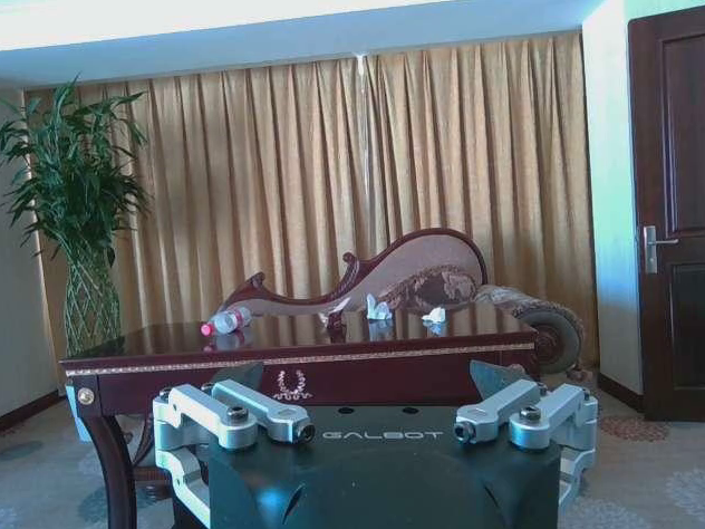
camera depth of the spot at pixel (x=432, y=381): 3 ft
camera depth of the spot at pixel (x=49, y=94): 10 ft
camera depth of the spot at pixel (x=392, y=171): 11 ft
